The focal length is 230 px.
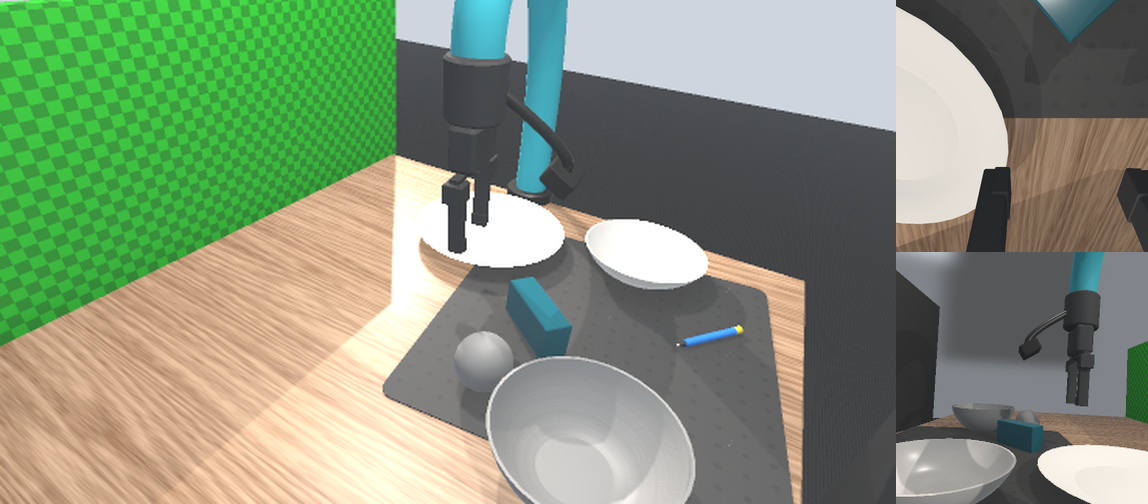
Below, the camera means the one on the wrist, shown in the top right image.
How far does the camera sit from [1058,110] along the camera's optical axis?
0.704 feet

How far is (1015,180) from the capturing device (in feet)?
0.879

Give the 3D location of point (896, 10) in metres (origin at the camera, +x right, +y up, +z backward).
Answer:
(-0.084, 0.077, -0.152)

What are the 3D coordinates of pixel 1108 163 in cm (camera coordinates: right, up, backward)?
(9.4, -4.1, -24.9)

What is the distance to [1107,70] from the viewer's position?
0.631 ft

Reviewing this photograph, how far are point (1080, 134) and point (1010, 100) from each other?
0.261ft

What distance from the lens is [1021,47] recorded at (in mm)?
185

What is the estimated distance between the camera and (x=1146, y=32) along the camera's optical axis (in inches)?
6.92

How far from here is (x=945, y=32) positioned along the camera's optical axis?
7.14 inches

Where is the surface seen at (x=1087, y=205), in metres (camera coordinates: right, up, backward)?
(0.082, -0.100, -0.286)

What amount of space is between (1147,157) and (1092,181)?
64mm

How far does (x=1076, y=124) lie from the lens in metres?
0.224

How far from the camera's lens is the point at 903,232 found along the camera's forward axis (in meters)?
0.333

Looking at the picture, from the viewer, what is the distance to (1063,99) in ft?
0.683

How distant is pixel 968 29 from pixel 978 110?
0.217 feet

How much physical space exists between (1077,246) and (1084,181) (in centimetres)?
13.1

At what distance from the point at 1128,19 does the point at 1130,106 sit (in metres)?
0.075
